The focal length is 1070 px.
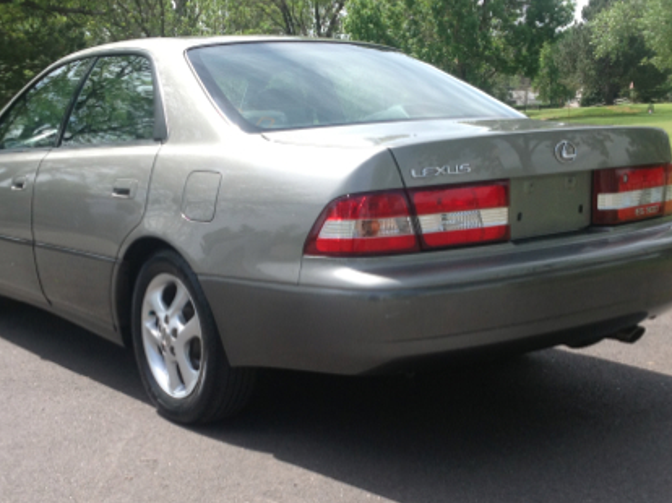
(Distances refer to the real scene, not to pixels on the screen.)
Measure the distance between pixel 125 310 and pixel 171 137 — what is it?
0.82 m

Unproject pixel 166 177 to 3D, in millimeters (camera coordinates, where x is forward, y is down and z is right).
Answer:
(4386, -299, -690)

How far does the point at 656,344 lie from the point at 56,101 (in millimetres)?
3425

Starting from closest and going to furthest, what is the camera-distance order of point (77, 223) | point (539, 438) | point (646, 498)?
point (646, 498)
point (539, 438)
point (77, 223)

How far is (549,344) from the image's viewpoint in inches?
157

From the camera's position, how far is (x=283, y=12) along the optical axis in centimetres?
4208

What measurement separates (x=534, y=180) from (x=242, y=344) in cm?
124

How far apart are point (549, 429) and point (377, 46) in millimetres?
2387

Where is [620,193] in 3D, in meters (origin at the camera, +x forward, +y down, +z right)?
(4.27, -0.23, 1.13)

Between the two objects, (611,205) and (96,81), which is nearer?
(611,205)

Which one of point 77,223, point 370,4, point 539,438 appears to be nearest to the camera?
point 539,438

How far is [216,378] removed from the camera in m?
4.23

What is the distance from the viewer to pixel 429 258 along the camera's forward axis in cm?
368

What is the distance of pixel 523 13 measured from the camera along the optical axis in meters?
61.4

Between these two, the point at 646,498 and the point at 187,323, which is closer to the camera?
the point at 646,498

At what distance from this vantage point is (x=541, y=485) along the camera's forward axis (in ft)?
12.0

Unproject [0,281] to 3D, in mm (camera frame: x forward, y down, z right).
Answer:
(5886, 165, -1837)

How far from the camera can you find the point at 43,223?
207 inches

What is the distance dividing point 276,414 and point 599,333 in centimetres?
143

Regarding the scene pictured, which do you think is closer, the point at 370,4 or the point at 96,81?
the point at 96,81

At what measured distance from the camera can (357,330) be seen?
3616 millimetres

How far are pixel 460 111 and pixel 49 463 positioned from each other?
7.48ft

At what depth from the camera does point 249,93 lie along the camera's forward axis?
4541 mm
